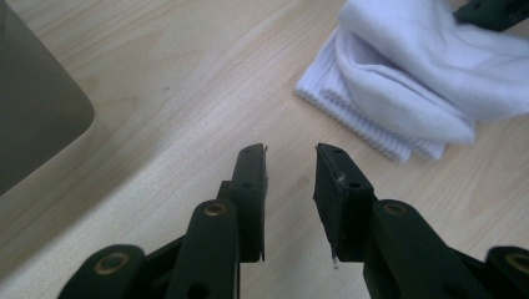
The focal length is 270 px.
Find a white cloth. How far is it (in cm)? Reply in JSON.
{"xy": [412, 74], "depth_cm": 10.3}
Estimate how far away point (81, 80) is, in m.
0.131
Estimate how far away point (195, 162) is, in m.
0.134
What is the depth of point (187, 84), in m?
0.139
